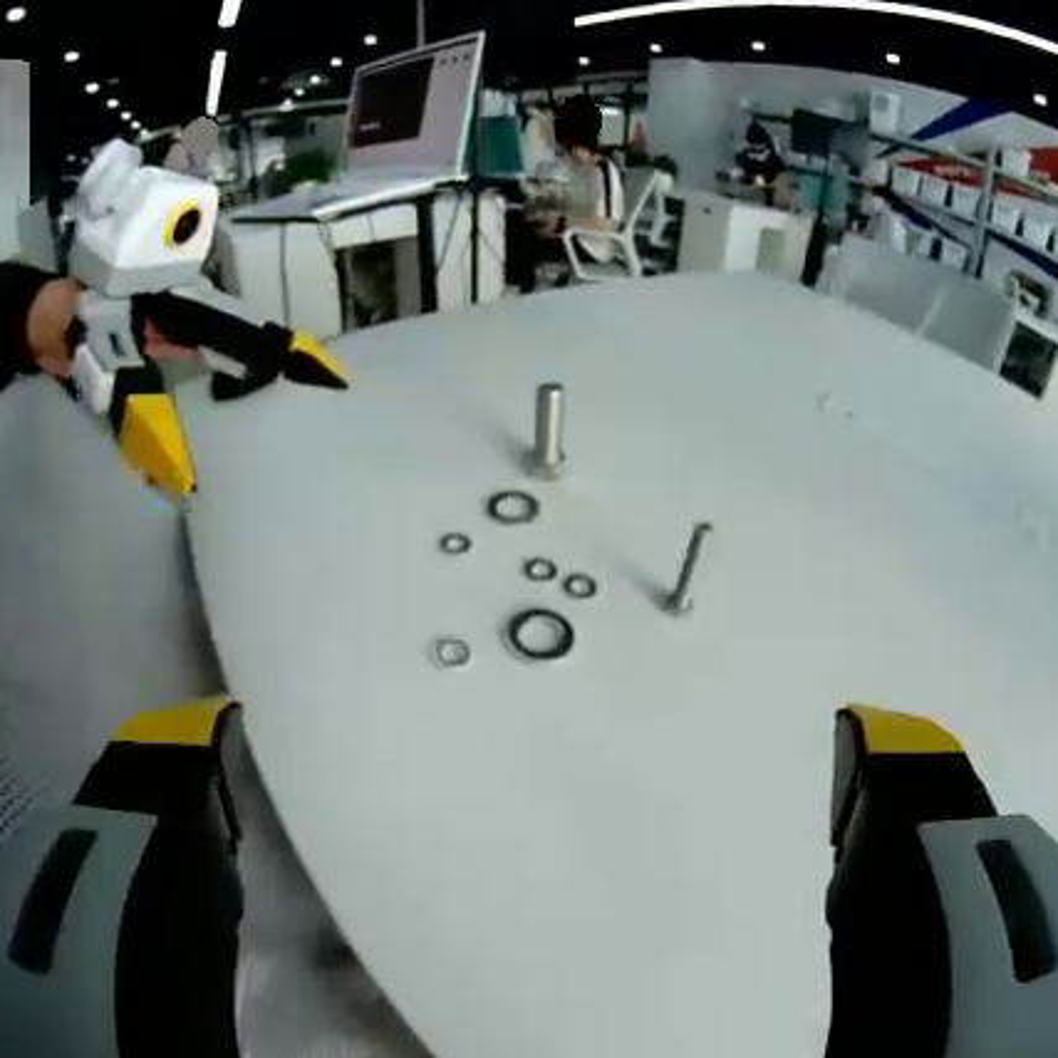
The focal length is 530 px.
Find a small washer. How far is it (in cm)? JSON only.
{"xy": [541, 635], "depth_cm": 26.0}
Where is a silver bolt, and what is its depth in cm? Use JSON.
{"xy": [680, 603], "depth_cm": 27.0}
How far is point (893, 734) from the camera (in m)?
0.07
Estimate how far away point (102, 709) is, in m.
0.20
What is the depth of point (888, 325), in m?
0.81
